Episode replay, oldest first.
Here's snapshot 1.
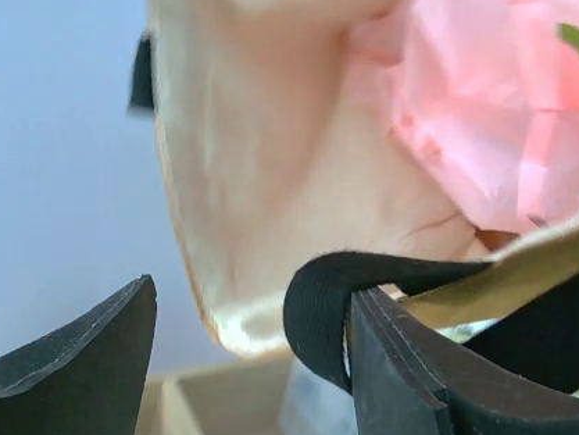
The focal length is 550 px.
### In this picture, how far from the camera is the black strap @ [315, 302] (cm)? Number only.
14.8

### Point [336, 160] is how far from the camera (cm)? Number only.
30.7

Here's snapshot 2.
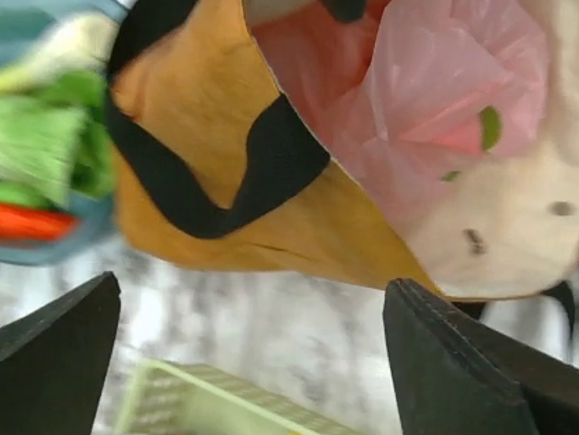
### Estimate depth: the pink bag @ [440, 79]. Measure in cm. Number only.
31.6

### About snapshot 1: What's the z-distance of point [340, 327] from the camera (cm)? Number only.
14.1

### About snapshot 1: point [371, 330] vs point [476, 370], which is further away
point [371, 330]

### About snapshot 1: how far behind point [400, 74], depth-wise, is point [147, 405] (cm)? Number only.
30.1

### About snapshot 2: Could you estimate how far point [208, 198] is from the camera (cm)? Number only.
33.7

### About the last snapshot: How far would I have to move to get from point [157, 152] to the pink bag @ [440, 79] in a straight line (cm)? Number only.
17.3

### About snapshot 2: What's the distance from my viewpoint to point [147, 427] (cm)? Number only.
42.3

